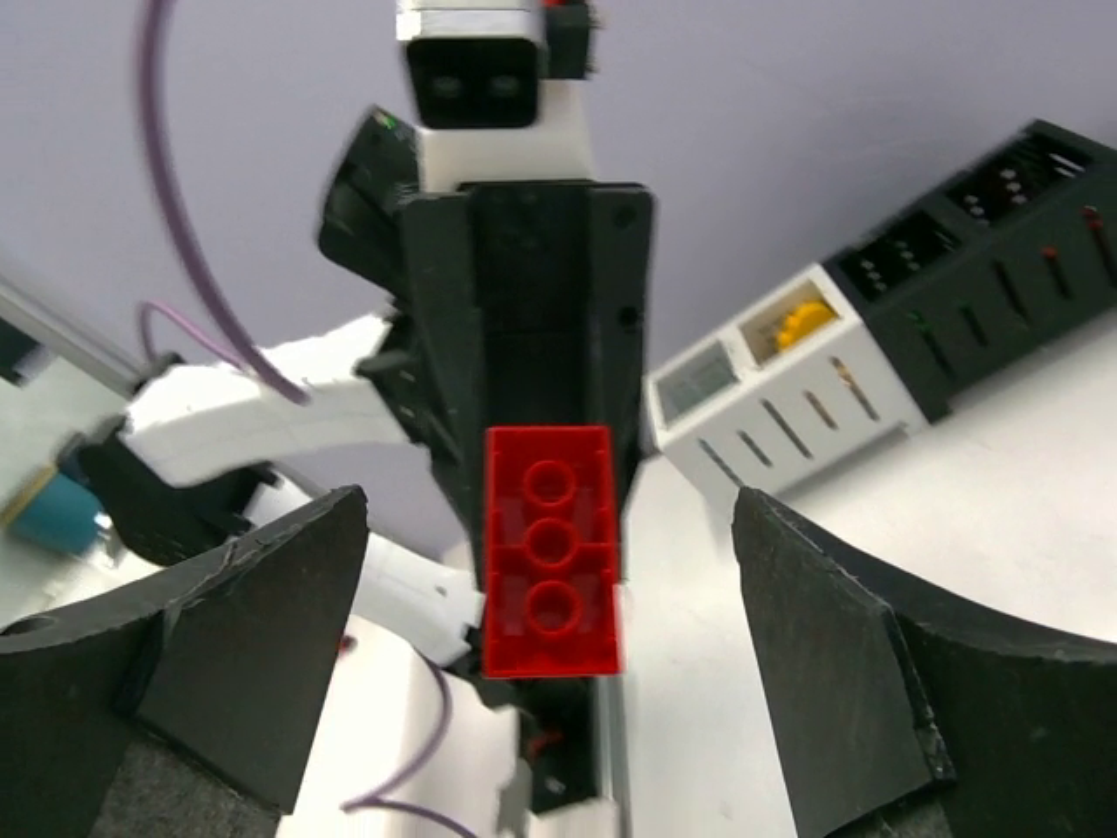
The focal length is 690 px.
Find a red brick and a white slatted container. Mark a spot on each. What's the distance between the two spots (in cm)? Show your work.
Red brick: at (552, 550), depth ~ 17.5 cm
White slatted container: at (786, 411), depth ~ 55.7 cm
Offset in the image plane ~ 18.3 cm
Depth offset = 55.7 - 17.5 = 38.2 cm
Straight-line distance = sqrt(offset in the image plane**2 + depth offset**2) = sqrt(18.3**2 + 38.2**2) = 42.4 cm
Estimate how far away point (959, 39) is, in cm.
57.4
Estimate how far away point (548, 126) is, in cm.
23.1
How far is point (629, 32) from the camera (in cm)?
57.3
